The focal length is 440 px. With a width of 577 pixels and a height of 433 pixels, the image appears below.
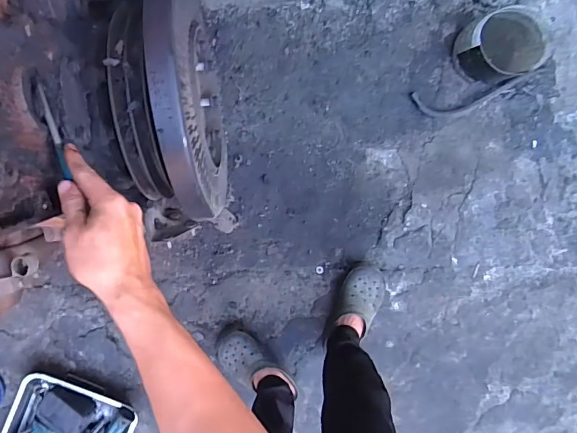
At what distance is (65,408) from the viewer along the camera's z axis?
37.18 inches

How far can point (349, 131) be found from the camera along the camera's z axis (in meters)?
1.079

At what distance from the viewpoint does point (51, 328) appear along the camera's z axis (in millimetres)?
1027

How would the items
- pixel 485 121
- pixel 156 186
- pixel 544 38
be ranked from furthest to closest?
pixel 485 121 > pixel 544 38 > pixel 156 186

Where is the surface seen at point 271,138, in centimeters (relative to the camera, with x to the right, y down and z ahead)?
(-4.5, -18.6, 105.9)

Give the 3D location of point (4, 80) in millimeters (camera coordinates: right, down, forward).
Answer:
(-245, -117, 356)

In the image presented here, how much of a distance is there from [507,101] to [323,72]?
45.4 centimetres

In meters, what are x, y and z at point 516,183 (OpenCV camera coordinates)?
(0.558, -0.081, 1.153)

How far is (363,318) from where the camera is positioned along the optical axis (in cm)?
105.2

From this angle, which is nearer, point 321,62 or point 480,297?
point 321,62

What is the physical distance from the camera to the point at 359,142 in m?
1.086

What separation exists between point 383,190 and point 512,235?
349 mm

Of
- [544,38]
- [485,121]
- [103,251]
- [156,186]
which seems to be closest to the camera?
[103,251]

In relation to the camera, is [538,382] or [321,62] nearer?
[321,62]

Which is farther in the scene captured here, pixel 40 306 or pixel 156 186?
pixel 40 306

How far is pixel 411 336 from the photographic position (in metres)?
1.159

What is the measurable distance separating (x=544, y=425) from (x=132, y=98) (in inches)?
52.29

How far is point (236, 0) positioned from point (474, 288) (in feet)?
2.983

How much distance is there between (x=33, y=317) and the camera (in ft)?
3.323

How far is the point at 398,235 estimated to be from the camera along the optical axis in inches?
44.31

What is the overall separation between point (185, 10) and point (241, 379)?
835 mm

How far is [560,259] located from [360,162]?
0.571 meters

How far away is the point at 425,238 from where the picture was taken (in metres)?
1.133
